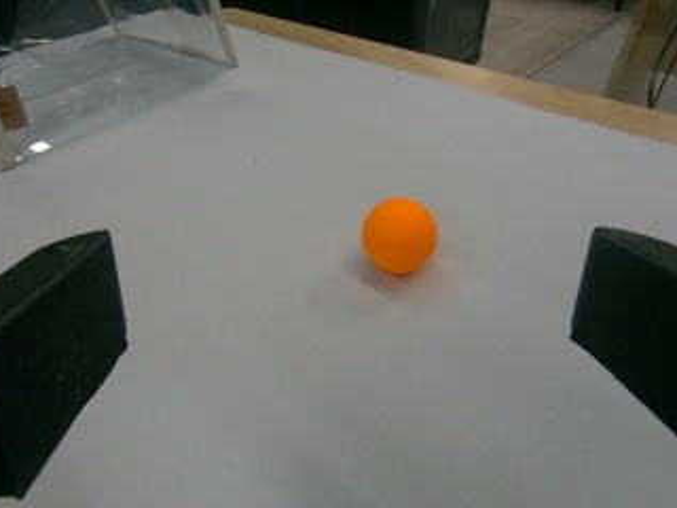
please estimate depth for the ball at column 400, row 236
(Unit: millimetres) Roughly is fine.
Depth: 234 mm.
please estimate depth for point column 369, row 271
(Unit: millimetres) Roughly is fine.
Depth: 257 mm.
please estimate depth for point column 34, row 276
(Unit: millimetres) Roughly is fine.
Depth: 67 mm.
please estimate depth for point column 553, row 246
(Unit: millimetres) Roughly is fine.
Depth: 271 mm.
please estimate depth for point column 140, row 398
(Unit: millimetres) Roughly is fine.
Depth: 200 mm.
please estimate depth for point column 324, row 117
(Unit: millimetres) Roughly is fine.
Depth: 390 mm.
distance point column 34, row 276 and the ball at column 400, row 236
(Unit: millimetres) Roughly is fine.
Close to 184 mm.
